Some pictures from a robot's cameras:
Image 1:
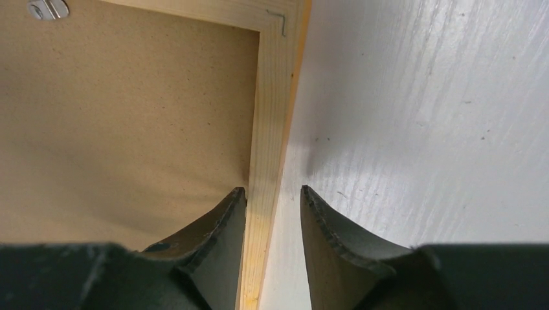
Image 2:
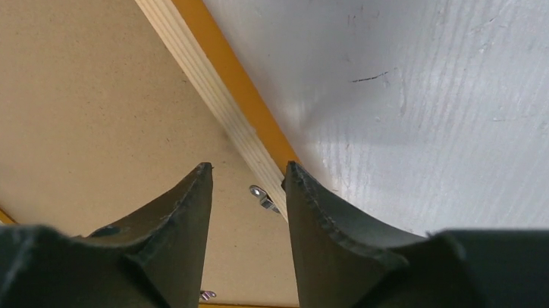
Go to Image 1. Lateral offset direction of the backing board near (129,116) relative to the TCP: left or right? left
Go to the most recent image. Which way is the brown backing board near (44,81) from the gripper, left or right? left
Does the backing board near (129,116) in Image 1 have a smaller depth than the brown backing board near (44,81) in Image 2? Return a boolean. True
